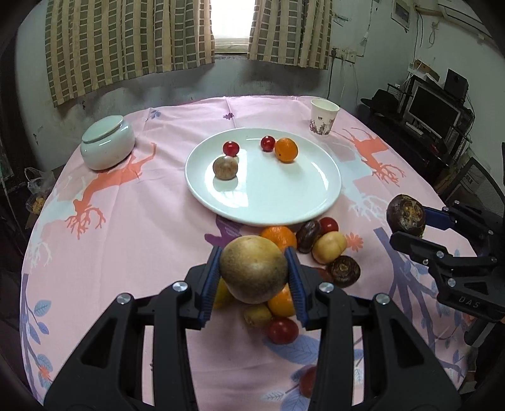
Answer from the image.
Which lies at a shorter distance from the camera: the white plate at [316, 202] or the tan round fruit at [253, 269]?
the tan round fruit
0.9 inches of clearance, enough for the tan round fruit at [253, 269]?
nope
